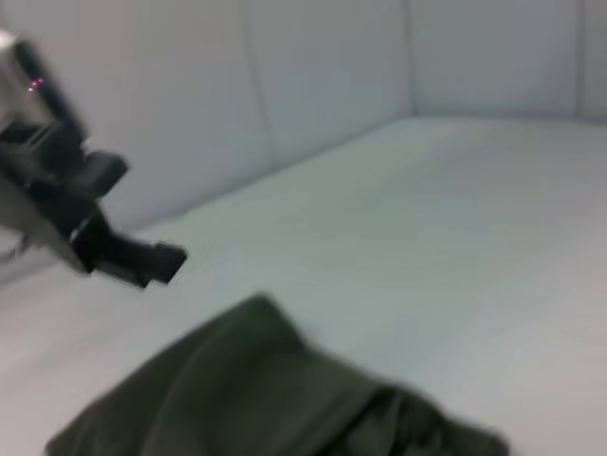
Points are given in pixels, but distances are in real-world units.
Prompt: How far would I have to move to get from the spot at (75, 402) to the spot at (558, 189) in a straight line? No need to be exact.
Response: 25 inches.

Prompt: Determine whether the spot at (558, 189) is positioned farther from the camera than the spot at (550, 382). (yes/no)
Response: Yes.

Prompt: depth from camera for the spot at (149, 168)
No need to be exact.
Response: 38 inches.

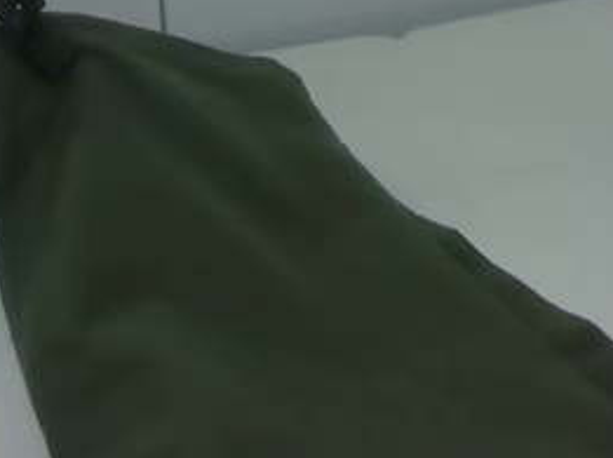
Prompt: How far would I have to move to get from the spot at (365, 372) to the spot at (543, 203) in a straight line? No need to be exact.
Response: 7 inches.

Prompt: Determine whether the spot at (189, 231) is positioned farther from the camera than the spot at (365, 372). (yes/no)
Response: Yes.

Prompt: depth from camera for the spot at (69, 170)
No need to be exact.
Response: 27 inches.

